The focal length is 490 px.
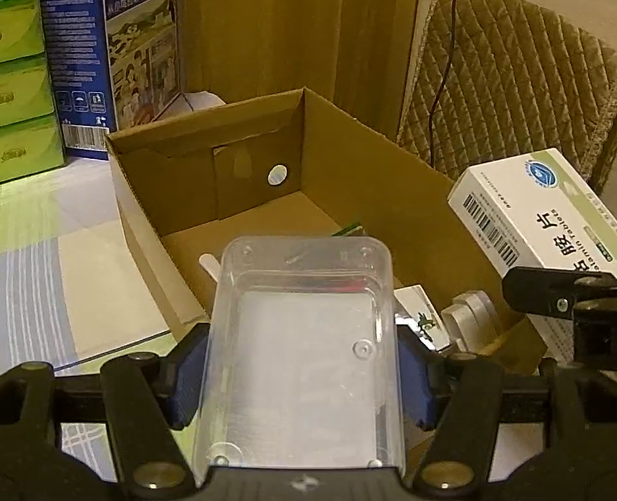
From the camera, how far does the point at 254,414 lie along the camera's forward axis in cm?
11.4

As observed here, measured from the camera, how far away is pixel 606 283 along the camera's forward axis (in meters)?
0.144

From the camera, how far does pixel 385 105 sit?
39.45 inches

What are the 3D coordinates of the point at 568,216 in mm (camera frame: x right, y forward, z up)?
(117, 198, 14)

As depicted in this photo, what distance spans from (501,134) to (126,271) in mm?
621

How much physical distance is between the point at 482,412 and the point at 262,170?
0.442m

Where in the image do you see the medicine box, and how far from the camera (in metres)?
(545, 217), 0.195 metres

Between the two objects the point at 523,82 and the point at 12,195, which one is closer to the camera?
the point at 12,195

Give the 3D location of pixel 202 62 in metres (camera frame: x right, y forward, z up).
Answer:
(-0.168, 0.717, 0.293)

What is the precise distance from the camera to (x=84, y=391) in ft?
0.287

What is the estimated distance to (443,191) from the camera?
0.358 metres

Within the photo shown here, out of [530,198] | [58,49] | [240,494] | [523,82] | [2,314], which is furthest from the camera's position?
[523,82]

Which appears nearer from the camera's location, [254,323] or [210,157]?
[254,323]

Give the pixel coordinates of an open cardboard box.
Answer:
(347, 165)

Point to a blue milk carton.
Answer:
(117, 33)

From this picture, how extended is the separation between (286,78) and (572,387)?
0.815 m

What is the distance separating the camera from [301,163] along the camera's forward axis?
52.4 centimetres

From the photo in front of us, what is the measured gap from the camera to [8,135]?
1.618 feet

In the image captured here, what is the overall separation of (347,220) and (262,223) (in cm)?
8.6

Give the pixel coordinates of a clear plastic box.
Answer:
(304, 343)

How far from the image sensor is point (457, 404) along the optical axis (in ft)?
0.265
